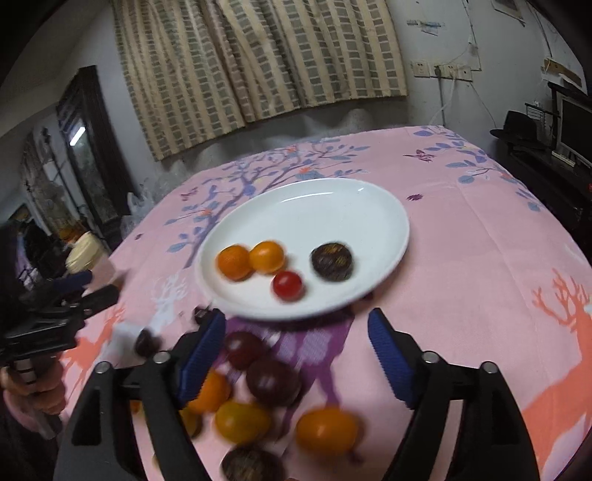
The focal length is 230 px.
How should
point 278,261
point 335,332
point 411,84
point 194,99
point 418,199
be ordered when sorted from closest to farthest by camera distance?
point 335,332, point 278,261, point 418,199, point 411,84, point 194,99

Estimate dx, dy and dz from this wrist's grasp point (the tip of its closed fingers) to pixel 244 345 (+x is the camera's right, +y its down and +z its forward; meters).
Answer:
(-0.042, 0.037, 0.035)

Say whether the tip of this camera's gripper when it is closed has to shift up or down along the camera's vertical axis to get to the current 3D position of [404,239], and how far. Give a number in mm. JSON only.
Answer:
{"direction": "up", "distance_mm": 48}

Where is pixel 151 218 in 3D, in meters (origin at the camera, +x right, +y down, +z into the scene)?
(-0.414, -0.095, 0.544)

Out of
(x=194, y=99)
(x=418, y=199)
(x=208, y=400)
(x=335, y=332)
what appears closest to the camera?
(x=208, y=400)

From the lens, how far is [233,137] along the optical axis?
1.091 m

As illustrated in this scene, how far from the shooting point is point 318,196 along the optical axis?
34.8 centimetres

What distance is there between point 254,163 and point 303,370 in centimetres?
58.6

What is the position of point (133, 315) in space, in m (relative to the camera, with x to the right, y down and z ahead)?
(-0.246, 0.095, 0.269)

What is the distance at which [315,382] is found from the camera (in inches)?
6.16

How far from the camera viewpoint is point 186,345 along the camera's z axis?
0.078 meters

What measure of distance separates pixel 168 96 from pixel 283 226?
1.206 metres

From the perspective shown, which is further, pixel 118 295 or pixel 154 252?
pixel 154 252

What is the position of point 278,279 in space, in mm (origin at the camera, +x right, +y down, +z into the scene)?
(-17, 26, 209)

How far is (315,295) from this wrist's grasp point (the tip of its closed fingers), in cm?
8.7

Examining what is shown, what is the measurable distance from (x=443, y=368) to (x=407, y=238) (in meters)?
0.158

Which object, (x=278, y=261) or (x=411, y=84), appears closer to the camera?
(x=278, y=261)

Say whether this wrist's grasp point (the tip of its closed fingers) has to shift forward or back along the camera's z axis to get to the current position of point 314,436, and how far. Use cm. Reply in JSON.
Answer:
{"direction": "back", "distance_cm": 2.9}

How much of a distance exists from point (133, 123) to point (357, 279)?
66.38 inches

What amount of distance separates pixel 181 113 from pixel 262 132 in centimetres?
50.0

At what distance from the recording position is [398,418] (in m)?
0.114

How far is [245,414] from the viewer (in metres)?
0.121

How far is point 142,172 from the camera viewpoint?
1295 millimetres

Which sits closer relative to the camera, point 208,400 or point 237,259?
point 208,400

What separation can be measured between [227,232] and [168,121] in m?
1.108

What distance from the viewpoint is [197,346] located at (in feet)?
0.259

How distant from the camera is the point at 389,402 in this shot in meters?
0.127
